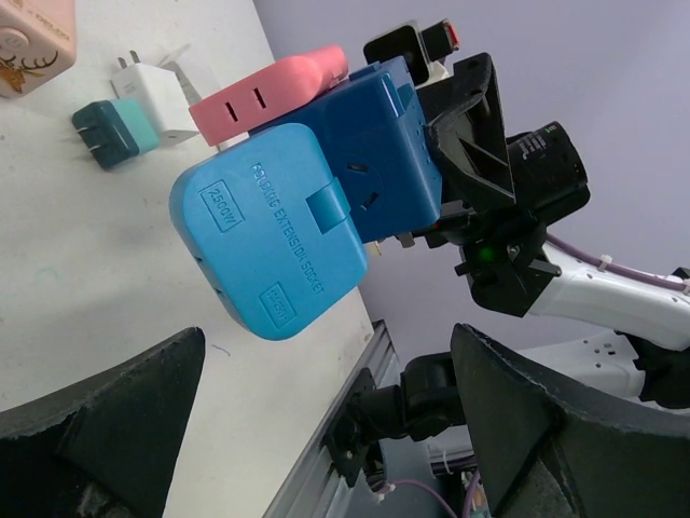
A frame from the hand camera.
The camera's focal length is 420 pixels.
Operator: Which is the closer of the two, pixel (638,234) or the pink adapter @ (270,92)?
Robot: The pink adapter @ (270,92).
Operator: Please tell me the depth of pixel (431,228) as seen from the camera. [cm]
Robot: 26.9 centimeters.
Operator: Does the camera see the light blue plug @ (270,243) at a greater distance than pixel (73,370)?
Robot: No.
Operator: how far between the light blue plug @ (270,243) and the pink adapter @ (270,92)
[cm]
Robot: 5.5 centimeters.
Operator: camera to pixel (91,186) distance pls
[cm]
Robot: 28.3 centimeters.
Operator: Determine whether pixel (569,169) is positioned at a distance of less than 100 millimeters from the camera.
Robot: No.
